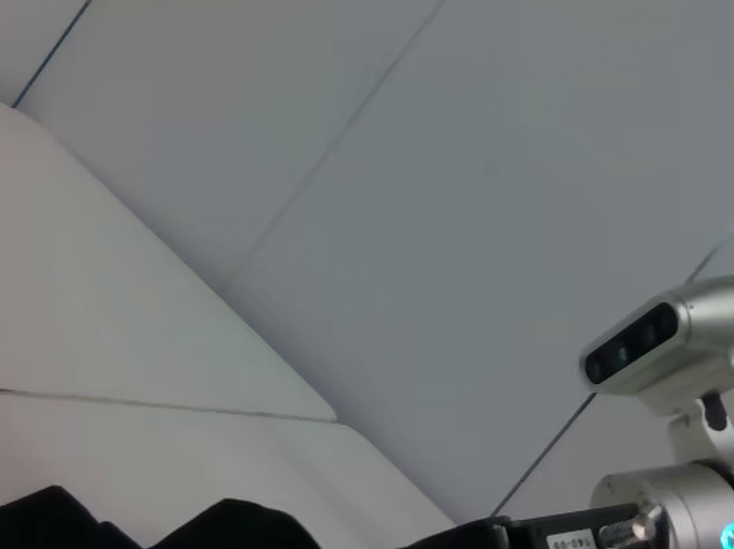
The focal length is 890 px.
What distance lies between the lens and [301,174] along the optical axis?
0.984 meters

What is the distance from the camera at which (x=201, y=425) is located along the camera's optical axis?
24.56 inches

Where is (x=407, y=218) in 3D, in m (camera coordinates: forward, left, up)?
(0.937, -0.042, 0.059)

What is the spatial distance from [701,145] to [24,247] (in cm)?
60.8

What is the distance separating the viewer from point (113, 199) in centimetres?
103.0

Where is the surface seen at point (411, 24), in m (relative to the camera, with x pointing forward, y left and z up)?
(0.963, -0.048, 0.272)

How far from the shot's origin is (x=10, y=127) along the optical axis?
0.988 meters

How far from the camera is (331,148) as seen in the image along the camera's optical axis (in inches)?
38.45

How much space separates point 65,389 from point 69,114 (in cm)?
66.3

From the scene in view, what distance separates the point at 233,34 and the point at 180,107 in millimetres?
106

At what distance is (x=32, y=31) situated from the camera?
107.2 centimetres

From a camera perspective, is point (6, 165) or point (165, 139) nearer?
point (6, 165)

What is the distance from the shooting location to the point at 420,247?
0.928 meters

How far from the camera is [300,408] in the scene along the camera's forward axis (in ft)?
2.694

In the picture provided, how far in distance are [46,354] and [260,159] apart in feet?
1.624

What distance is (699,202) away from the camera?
844mm

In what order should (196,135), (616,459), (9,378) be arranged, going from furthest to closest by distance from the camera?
(196,135) → (616,459) → (9,378)

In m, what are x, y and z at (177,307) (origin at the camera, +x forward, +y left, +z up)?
(0.828, 0.177, -0.031)

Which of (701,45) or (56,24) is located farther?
(56,24)

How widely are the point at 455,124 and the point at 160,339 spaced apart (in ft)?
1.301

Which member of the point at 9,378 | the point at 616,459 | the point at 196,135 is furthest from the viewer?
the point at 196,135

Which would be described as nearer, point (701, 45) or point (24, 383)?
point (24, 383)

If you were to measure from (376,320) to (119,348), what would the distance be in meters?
0.347
